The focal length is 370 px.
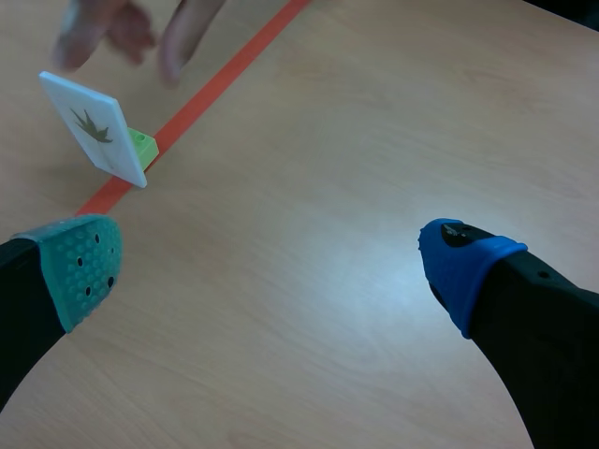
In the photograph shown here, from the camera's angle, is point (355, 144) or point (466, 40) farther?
point (466, 40)

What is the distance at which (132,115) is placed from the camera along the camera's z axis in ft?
1.151

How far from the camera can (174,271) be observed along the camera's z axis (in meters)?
0.291

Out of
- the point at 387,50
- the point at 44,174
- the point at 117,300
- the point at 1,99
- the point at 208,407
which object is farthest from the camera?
the point at 387,50

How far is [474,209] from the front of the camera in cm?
34.8

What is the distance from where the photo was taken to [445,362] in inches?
11.14

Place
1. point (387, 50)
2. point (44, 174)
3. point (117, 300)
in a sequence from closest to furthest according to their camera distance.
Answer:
point (117, 300) < point (44, 174) < point (387, 50)

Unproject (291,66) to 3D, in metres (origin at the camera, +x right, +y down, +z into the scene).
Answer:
(-0.015, -0.172, 0.403)

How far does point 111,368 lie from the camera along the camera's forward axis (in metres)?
0.256

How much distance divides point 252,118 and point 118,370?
249mm

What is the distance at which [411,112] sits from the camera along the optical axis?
0.393m

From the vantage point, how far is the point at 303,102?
0.382 m

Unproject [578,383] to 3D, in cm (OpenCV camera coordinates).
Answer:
(4.8, 2.8, 6.3)

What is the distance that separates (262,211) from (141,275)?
110mm

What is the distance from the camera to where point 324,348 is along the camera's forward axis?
0.278 m

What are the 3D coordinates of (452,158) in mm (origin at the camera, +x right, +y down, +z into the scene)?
(150, -65, 372)

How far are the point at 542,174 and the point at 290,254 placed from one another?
27.8 cm

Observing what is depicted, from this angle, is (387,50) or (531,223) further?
(387,50)

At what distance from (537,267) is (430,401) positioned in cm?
23.1

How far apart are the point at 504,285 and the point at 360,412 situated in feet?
0.713

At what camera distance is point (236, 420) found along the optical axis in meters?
0.251

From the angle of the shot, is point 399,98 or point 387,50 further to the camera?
point 387,50

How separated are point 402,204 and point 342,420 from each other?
0.623ft
